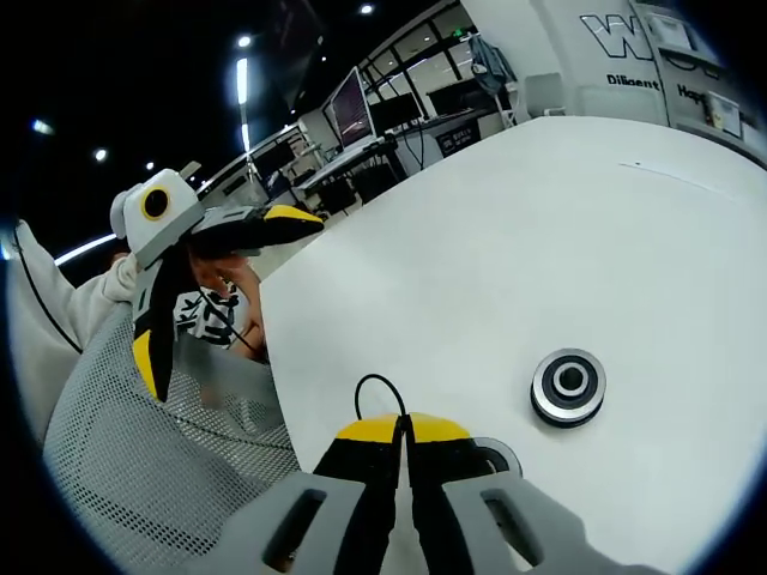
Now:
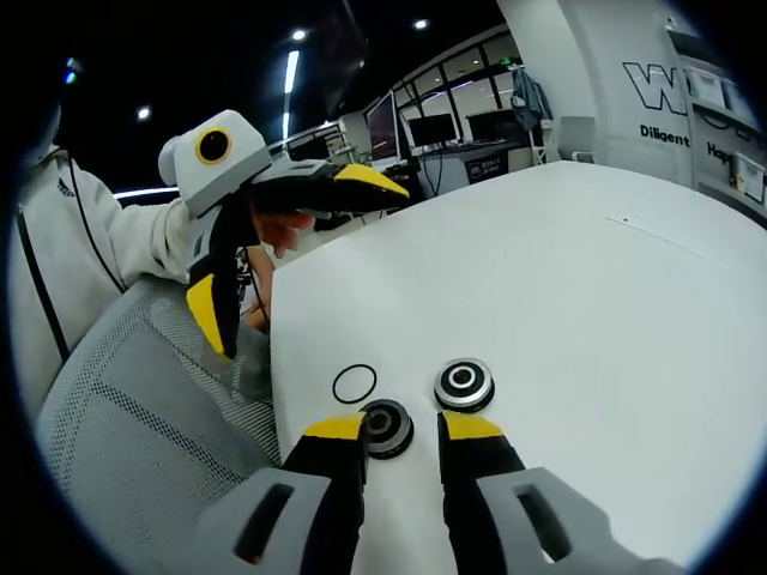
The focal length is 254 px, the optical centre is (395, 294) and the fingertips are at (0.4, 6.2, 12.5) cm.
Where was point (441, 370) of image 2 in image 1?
[540, 371]
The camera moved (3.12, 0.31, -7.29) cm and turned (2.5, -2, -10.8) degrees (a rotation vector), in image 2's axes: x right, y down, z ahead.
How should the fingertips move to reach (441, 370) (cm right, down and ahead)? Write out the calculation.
Match in image 1: (540, 371)
Lens distortion: too large to triangulate
Depth by eye ≈ 17.9 cm
Right of the camera ≈ 3.4 cm
Down from the camera ≈ 5.6 cm
From the fingertips = (right, down, depth) − fingertips = (3.4, 5.6, 17.9) − (0.4, 6.2, 12.5) = (3.0, -0.6, 5.4) cm
Would closing now pinch that exact spot? no
